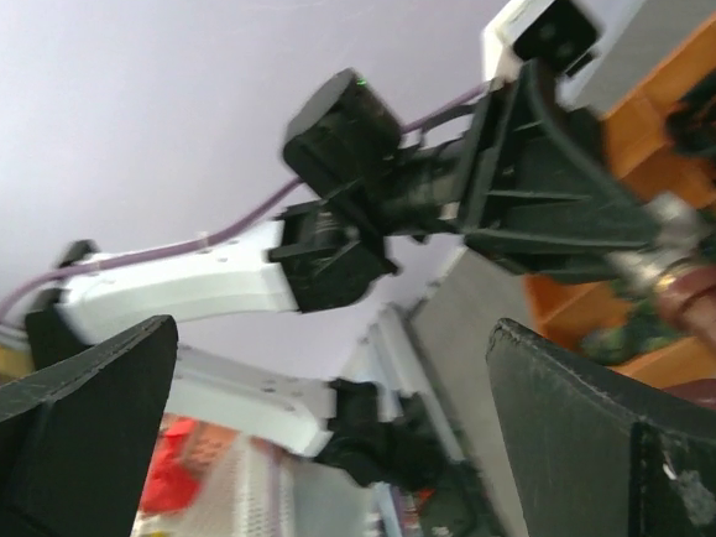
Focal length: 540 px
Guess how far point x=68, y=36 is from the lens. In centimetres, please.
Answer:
About 62.5cm from the camera.
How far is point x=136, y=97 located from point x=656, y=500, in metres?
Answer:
About 0.721m.
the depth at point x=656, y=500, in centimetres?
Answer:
Estimated at 7.2cm.
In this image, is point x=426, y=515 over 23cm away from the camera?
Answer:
Yes
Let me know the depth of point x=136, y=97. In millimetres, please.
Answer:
667mm.
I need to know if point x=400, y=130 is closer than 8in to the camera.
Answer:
No
